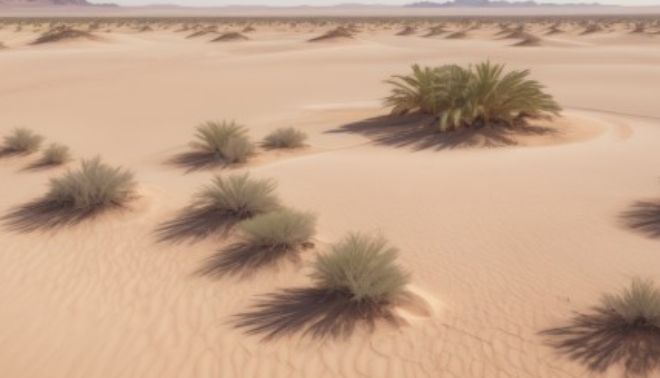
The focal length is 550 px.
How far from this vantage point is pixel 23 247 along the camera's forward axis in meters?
6.66

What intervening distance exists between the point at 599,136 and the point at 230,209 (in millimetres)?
8443

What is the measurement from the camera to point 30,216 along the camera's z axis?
7621 mm

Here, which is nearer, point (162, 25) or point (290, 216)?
point (290, 216)

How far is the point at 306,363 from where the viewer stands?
4.46 metres

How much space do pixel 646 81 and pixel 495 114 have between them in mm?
11735

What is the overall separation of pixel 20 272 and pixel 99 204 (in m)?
1.89

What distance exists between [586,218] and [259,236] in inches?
168

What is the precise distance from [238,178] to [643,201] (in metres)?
5.59

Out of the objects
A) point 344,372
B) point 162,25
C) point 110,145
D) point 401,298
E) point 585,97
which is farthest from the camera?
point 162,25

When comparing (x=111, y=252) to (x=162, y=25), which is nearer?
(x=111, y=252)

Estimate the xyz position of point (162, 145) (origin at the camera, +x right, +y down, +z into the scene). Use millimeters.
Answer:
(-3776, -974, 12047)

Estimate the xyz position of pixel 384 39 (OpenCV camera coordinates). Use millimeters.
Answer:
(4461, -12322, 45020)

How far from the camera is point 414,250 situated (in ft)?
21.3

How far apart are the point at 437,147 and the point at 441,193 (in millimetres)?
2931

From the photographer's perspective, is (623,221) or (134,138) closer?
(623,221)

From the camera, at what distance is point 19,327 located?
4963mm

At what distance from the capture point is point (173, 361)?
4.52 m

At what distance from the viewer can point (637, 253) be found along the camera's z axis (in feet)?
20.6

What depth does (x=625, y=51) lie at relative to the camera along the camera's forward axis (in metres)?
30.6

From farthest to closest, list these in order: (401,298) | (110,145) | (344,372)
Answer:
(110,145), (401,298), (344,372)

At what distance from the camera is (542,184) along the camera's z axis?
8636 millimetres

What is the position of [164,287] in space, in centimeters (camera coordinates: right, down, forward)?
(-177, 105, 573)
